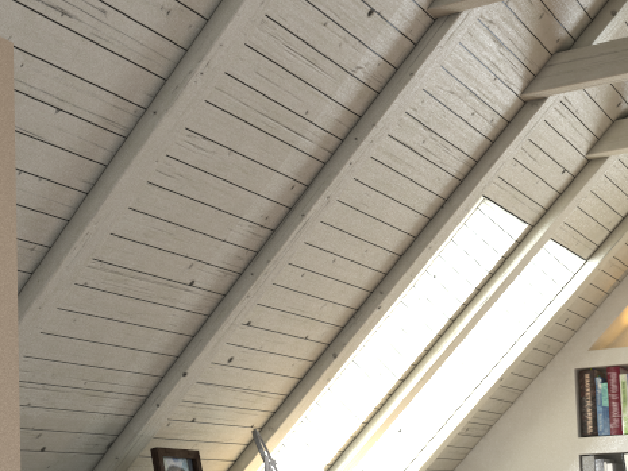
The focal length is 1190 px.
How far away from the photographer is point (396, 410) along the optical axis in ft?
12.3

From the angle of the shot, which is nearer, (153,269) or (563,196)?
(153,269)

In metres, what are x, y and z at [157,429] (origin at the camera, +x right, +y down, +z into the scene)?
(-0.37, 0.46, 2.78)

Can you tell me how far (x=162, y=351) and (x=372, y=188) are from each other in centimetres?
63

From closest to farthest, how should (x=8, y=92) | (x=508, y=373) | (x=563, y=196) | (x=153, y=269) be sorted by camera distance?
(x=8, y=92) < (x=153, y=269) < (x=563, y=196) < (x=508, y=373)

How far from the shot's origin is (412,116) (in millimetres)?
2766

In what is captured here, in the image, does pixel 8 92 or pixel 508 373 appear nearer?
pixel 8 92

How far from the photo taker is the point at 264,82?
230 centimetres

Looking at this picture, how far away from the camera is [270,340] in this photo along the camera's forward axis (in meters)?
2.97

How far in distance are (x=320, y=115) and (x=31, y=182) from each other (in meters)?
0.70

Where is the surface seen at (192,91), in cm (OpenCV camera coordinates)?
(-21, -25, 211)

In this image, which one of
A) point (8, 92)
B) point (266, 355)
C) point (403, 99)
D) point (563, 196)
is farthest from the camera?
point (563, 196)

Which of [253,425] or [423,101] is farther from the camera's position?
[253,425]

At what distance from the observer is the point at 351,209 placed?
9.30 ft

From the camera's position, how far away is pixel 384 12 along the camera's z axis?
243 centimetres

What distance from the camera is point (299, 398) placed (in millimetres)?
3229

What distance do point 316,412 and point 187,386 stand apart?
1.14m

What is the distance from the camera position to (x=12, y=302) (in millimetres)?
1641

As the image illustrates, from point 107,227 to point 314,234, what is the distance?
72 centimetres

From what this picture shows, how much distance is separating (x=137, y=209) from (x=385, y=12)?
2.06 feet

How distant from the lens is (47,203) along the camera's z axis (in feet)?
6.87

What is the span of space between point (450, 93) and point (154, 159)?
903mm

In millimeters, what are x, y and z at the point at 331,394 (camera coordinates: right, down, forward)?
(58, 512, 3811)
